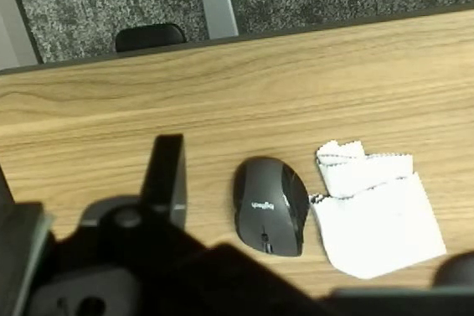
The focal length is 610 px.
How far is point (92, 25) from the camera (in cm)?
144.1
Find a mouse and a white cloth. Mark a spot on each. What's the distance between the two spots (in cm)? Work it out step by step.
Mouse: pixel (270, 205), depth ≈ 55.1 cm
White cloth: pixel (378, 225), depth ≈ 56.5 cm
Gap in the image plane ≈ 10.3 cm
Depth gap = 56.5 - 55.1 = 1.4 cm
Total distance = sqrt(gap in the image plane^2 + depth gap^2) = sqrt(10.3^2 + 1.4^2) = 10.4 cm
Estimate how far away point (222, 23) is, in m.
1.334
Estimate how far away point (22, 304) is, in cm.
9.3
